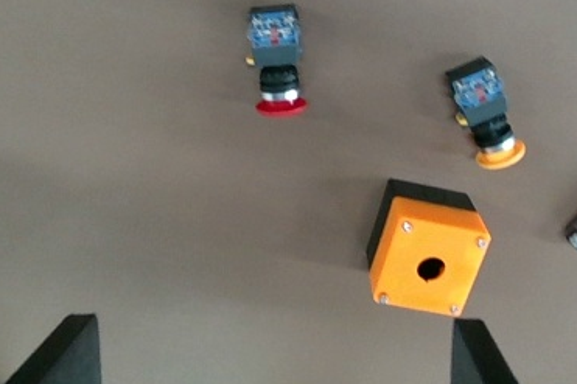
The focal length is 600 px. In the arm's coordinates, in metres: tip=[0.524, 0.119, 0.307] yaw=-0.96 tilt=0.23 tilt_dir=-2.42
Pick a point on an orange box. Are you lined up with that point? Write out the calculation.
Orange box: at (431, 249)
Spot straight below the gripper: (290, 62)
Offset right in the picture ~ 0.103 m
Offset up in the picture ~ -0.139 m
Picture right, in the arm's axes = (cos(yaw), sin(yaw)) = (cos(-0.96), sin(-0.96)) = (0.574, -0.819)
Picture up, in the arm's axes = (-sin(yaw), cos(yaw)) = (0.819, 0.574)
Move = offset right * picture right + offset up * picture up = 0.103 * (0.574, -0.819) + (-0.139) * (0.819, 0.574) = (-0.055, -0.164) m
Target = tip + move = (0.524, 0.119) + (-0.055, -0.164) = (0.469, -0.045) m
Distance to move = sqrt((-0.055)**2 + (-0.164)**2) = 0.173 m
Lined up (within 0.02 m)? 0.173 >= 0.02, so no
